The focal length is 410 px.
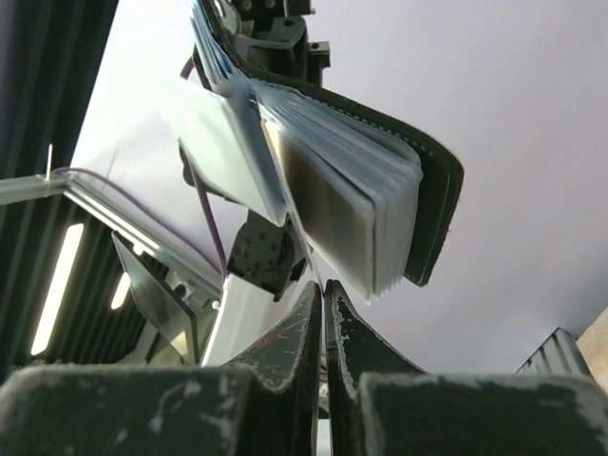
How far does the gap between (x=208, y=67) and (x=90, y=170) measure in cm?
80.9

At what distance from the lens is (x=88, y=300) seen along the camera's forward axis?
3.54 metres

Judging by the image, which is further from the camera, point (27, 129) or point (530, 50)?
point (27, 129)

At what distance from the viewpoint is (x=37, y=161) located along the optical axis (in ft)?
7.35

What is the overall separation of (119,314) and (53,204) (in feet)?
6.20

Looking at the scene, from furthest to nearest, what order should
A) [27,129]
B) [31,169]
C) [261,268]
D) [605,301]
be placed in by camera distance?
[31,169] → [27,129] → [605,301] → [261,268]

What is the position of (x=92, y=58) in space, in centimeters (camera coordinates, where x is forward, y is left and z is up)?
(216.5, 106.9, 86.1)

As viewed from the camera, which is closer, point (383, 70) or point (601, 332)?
point (601, 332)

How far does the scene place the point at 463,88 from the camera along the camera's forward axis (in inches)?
22.58

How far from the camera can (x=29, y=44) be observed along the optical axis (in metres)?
1.86

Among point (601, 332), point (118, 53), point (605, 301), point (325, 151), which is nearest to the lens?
point (325, 151)

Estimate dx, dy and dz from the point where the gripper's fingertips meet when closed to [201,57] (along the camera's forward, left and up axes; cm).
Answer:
(2.6, 5.0, 9.2)

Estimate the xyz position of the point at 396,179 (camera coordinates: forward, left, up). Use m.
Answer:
(0.123, -0.028, 0.015)

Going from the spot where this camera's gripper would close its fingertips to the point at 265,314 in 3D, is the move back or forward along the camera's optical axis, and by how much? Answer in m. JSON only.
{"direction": "forward", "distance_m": 0.239}

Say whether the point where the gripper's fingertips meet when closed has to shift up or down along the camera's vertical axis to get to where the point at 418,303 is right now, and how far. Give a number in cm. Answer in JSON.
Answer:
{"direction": "down", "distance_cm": 10.7}

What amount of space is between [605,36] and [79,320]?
3.97 meters

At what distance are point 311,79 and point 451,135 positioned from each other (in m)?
0.37

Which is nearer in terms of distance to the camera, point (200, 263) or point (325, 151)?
point (325, 151)

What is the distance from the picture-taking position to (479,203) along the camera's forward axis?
23.86 inches

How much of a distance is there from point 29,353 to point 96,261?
809mm

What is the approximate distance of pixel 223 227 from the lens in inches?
30.83

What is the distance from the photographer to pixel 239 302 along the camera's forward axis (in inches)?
15.37

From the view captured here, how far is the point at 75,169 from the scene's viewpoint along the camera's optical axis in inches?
34.53

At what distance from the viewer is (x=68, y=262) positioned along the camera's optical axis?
3.01 metres

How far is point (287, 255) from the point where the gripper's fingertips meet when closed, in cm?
21.8

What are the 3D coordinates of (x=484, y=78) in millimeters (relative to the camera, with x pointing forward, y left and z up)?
(559, -255, 211)

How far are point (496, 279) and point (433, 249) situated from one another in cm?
55.2
